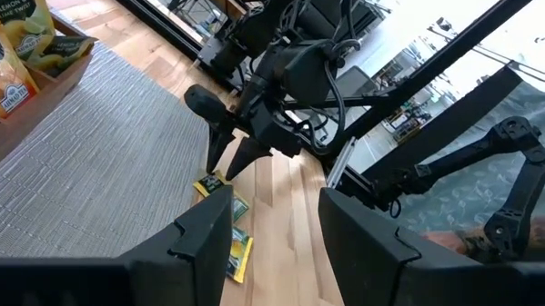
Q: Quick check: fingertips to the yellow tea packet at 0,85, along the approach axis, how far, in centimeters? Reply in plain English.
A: Around 15.2 cm forward.
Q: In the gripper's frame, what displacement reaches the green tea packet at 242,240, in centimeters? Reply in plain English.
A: Move 2.9 cm left, 19.1 cm down and 23.3 cm forward.
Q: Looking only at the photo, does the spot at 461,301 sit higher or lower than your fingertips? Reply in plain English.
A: The spot at 461,301 is lower in the photo.
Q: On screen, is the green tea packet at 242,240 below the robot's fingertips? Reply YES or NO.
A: YES.
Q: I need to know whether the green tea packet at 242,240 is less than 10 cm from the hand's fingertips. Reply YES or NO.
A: NO
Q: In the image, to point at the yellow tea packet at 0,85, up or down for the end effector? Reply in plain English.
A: In the picture, up.
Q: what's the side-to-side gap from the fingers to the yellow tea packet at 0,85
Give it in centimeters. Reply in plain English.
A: It comes to 22.5 cm left.
